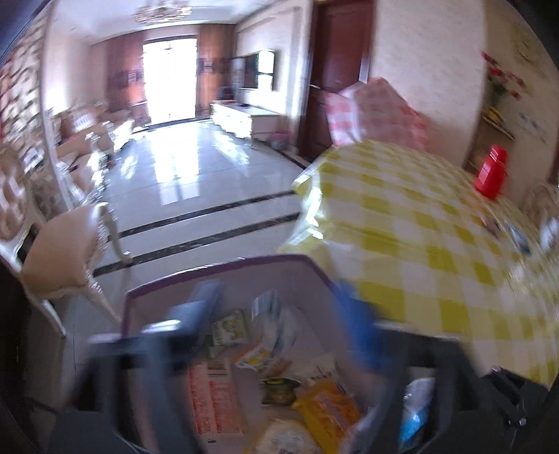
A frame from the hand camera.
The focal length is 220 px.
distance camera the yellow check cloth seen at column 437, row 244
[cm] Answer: 29.9 cm
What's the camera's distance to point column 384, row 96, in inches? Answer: 42.3 in
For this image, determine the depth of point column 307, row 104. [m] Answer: 2.360 m
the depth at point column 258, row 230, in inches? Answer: 63.0 in
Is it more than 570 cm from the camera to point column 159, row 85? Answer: No
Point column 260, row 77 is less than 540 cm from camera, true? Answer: Yes
